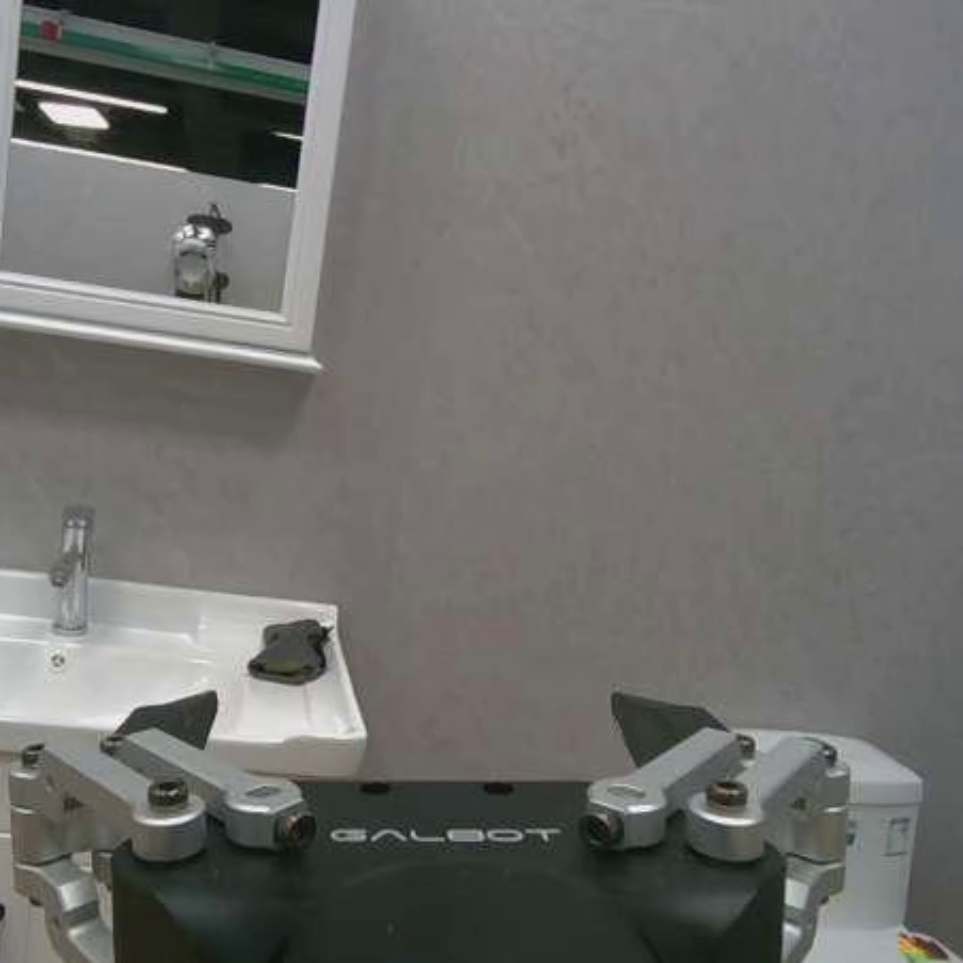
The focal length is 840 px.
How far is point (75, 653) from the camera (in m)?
1.120
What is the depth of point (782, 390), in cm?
127.2
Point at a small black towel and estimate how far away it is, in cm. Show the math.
Position in the image: (290, 650)
Edge pixels: (260, 648), (323, 653)
Size in the image = sqrt((323 - 260)^2 + (653 - 648)^2) = 63 px
Physical size ≈ 8.5 cm
Distance from the camera = focal length * physical size / size in the image = 840 * 8.5 / 63 = 113.3 cm
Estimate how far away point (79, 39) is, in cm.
102.5
